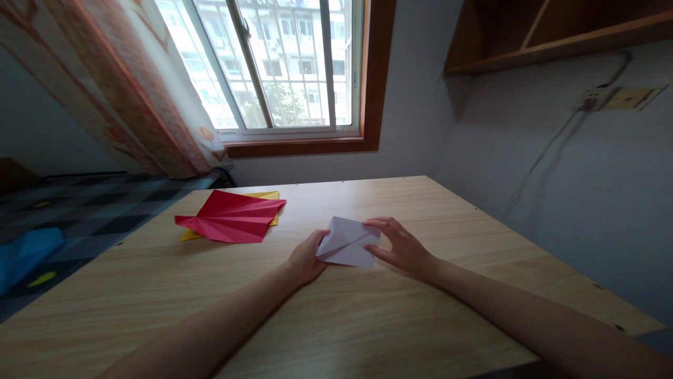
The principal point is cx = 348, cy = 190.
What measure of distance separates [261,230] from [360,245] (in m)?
0.242

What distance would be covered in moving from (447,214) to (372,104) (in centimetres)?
88.7

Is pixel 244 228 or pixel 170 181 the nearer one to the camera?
pixel 244 228

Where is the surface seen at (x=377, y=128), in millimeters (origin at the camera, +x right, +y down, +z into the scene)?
(181, -511, 1047)

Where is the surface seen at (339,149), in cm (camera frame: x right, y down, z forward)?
(-6.0, -36.7, 114.0)

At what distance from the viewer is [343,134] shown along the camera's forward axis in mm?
1094

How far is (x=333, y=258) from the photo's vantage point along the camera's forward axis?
0.307m

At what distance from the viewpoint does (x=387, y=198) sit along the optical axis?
0.547 m

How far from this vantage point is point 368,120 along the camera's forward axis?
100.4cm

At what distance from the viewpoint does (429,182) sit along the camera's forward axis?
641mm

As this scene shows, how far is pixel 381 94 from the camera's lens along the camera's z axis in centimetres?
92.3

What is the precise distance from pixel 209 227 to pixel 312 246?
0.951ft

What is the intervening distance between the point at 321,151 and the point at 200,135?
24.99 inches

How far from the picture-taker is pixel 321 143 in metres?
1.105

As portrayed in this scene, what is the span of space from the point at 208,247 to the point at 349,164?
1.020 metres

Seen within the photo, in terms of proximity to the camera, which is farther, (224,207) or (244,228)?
(224,207)

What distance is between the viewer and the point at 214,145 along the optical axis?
903 millimetres

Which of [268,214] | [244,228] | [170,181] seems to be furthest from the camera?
[170,181]

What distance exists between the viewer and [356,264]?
31.2cm

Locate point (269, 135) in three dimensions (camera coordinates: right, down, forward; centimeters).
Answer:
(-47.3, -43.7, 101.1)

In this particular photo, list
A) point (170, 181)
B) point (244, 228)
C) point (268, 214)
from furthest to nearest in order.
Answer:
point (170, 181) > point (268, 214) > point (244, 228)

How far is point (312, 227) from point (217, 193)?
31.2 cm
